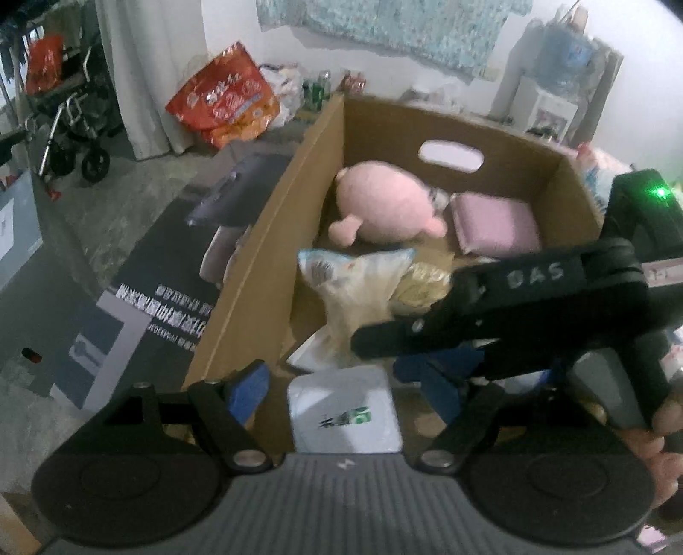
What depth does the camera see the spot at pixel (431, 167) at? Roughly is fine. The depth is 37 cm.
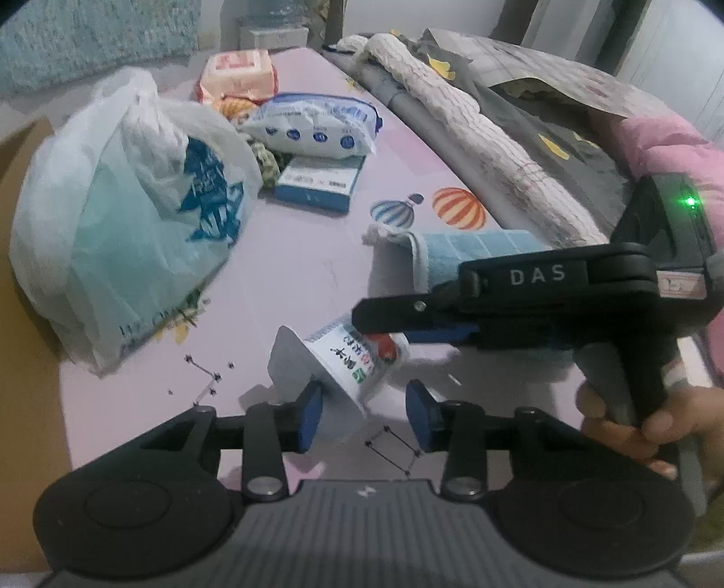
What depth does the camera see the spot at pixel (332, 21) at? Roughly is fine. The depth is 121 cm.
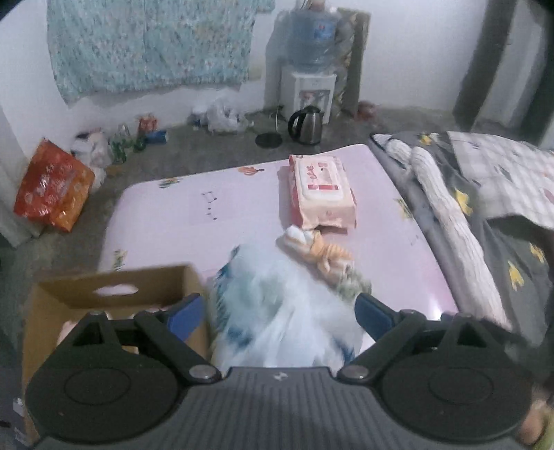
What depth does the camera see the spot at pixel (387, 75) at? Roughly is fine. The depth is 148 cm.
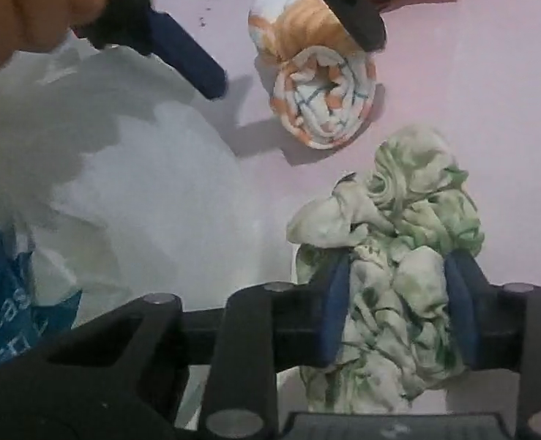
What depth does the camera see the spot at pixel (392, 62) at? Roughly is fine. The depth is 24 cm.
